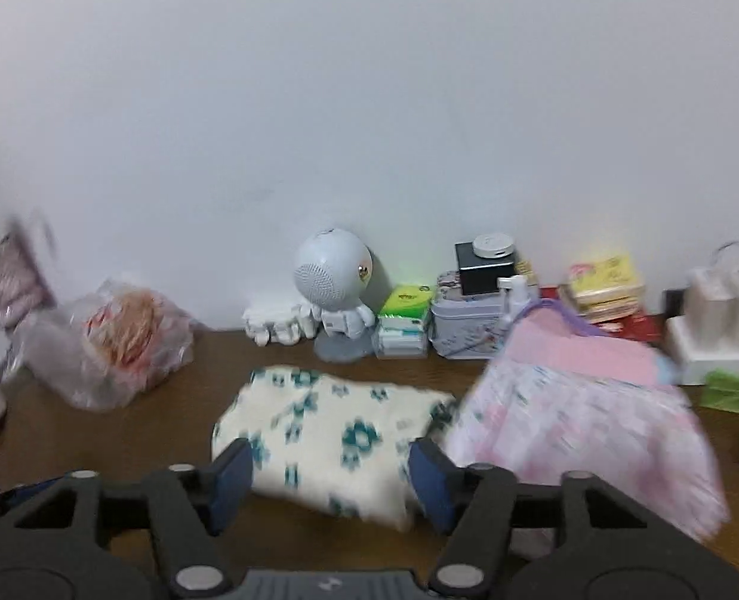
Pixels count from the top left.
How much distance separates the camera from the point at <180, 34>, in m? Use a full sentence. The point at <180, 34> appears at a camera distance of 0.375 m.
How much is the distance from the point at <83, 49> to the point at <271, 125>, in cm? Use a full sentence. The distance separating the point at <83, 49> and the point at <271, 125> is roughly 29.3 cm.
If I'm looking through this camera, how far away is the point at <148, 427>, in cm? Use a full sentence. The depth of the point at <148, 427> is 41.4 cm.
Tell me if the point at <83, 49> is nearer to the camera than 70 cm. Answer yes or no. Yes.
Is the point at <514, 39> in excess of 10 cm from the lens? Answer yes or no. Yes.
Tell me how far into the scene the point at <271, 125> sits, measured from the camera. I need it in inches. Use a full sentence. The point at <271, 125> sits 16.1 in from the camera.
